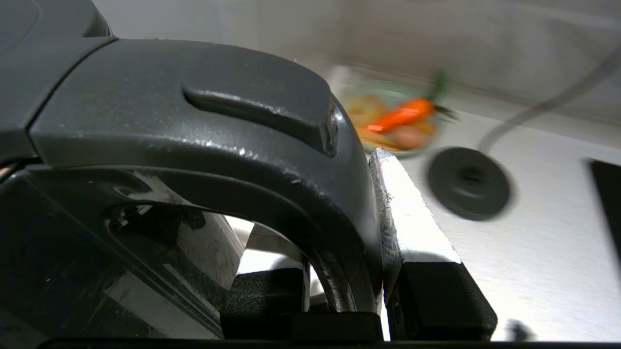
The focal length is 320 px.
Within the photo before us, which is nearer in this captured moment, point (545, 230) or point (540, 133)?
point (545, 230)

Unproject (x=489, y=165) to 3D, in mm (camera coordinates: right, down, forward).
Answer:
(310, -23, 543)

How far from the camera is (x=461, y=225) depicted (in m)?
0.48

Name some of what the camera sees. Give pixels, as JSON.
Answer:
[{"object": "electric kettle", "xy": [203, 126]}]

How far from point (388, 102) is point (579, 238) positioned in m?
0.39

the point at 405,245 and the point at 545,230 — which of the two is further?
the point at 545,230

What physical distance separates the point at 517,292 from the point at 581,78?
0.39 m

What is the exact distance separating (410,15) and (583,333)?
53.5 centimetres

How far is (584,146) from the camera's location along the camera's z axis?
1.975 feet

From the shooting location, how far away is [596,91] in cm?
54.6

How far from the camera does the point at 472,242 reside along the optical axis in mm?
467

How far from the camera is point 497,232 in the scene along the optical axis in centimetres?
48.1

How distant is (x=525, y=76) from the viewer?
568 mm

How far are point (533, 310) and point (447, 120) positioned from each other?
0.36 metres

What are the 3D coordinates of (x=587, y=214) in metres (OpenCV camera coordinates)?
(0.448, 0.057, 0.507)

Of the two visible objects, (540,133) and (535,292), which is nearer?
(535,292)

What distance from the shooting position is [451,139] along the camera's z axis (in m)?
0.60

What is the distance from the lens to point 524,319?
400mm
